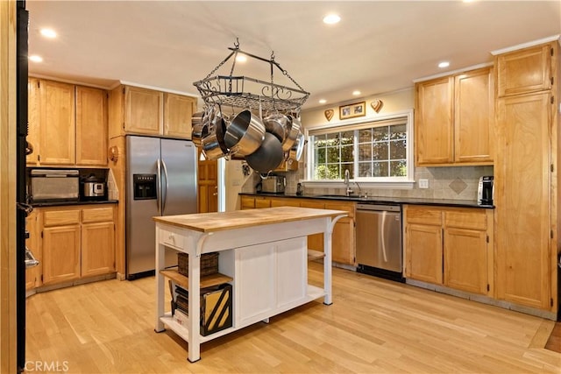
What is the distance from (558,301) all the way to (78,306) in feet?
14.0

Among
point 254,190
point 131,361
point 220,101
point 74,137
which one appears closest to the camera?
point 131,361

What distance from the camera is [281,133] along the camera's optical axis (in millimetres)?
2650

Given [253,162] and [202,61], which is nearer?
[253,162]

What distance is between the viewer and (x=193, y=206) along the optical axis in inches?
172

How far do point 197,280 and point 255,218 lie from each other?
60 centimetres

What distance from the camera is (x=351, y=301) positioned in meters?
3.18

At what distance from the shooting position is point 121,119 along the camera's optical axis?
3.87 meters

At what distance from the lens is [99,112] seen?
13.3 feet

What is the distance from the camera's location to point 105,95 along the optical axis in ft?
13.4

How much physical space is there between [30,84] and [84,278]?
2.22 meters

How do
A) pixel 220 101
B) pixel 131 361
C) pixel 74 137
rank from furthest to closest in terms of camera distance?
pixel 74 137 > pixel 220 101 > pixel 131 361

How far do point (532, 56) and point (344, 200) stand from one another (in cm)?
230

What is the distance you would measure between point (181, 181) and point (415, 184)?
9.70 feet

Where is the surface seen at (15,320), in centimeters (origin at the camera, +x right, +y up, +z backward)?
(-84, -42, -105)

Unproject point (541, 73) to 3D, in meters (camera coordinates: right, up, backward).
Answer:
(2.19, 0.96, -2.79)

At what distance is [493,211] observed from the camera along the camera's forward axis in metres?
3.05

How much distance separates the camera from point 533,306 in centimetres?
284

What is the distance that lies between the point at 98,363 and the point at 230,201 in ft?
13.2

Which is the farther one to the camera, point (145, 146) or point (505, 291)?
point (145, 146)

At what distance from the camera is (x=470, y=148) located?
3.40 m

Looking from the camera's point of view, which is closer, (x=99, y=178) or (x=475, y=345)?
(x=475, y=345)

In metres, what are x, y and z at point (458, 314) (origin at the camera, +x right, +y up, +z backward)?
(1.56, -1.11, -2.89)
